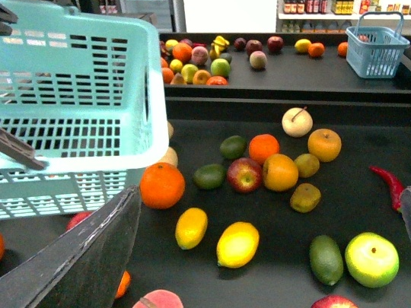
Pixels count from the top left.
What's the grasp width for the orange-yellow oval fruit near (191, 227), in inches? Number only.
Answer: 2.3
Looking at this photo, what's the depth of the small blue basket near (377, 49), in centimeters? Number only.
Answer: 127.0
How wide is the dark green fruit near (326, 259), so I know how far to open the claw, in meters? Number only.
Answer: 0.055
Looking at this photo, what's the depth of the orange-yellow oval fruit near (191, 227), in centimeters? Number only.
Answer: 56.8
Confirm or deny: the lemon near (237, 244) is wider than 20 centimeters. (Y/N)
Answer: N
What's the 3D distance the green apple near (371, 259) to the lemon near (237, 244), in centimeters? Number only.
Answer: 22.4
